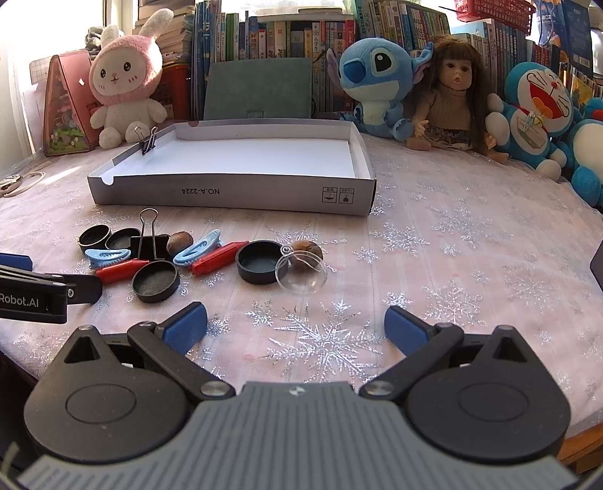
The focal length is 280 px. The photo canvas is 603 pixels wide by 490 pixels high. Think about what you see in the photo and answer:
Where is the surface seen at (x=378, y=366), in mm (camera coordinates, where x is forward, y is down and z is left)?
(130, 65, -41)

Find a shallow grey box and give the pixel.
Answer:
[234, 196]

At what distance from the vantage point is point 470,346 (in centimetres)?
7.4

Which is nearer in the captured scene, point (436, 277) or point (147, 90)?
point (436, 277)

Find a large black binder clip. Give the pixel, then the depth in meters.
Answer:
[151,241], 0.189 meters

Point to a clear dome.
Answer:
(302, 275)

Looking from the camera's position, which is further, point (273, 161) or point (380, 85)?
point (380, 85)

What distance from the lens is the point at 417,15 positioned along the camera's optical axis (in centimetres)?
43.8

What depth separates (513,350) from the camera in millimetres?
64

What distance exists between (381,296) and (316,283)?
0.140ft

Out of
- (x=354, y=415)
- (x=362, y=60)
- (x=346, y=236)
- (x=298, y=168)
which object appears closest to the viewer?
(x=354, y=415)

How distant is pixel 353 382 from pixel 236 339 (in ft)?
0.212

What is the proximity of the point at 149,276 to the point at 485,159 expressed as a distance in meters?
0.529

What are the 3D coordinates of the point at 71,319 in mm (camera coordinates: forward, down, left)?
(138, 54, 152)

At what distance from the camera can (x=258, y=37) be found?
1.601ft

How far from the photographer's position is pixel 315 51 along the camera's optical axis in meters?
0.506

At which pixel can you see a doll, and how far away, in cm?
[452, 94], 40.3 cm

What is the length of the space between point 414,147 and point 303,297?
36.8 centimetres

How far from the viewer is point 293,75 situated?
0.484 meters

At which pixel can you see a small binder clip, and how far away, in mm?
(147, 141), 346 mm

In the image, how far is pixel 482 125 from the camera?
40.9 cm

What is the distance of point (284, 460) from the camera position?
0.037 m
